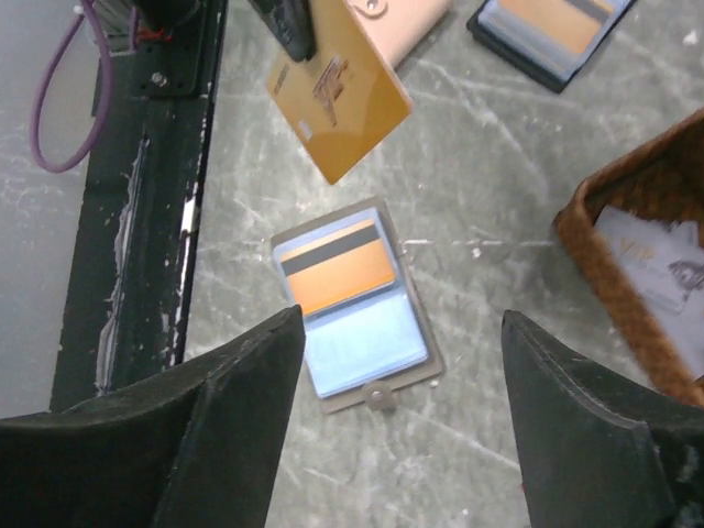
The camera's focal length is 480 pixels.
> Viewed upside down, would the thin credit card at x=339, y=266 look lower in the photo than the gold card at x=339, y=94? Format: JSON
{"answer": "no"}
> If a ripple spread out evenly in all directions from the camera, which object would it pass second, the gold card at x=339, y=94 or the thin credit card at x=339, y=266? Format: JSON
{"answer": "the thin credit card"}
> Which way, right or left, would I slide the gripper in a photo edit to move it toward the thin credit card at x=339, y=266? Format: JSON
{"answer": "left"}
